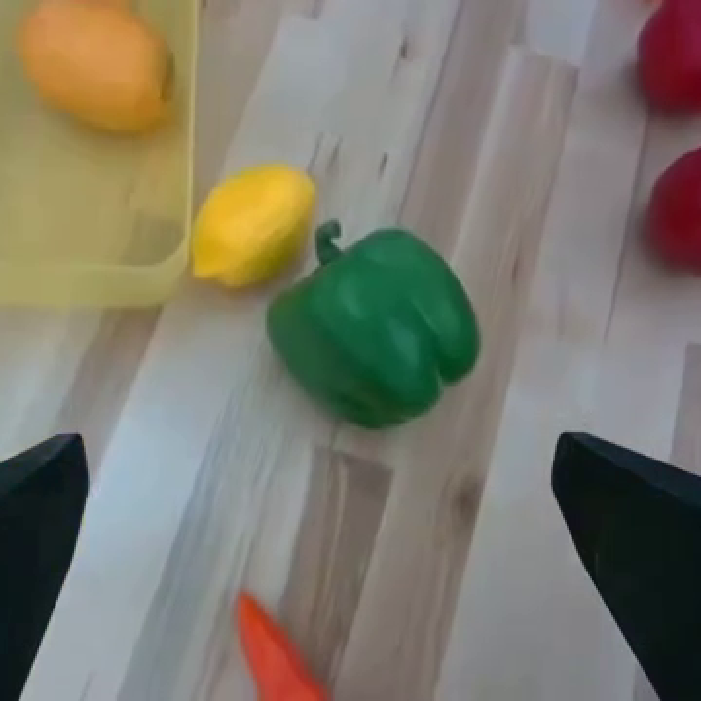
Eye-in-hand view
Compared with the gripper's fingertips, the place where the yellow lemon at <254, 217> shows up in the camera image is higher.
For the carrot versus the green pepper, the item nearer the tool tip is the green pepper.
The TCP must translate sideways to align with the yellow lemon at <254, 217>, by 0.015 m to the left.
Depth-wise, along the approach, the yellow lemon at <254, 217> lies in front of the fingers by 0.189 m.
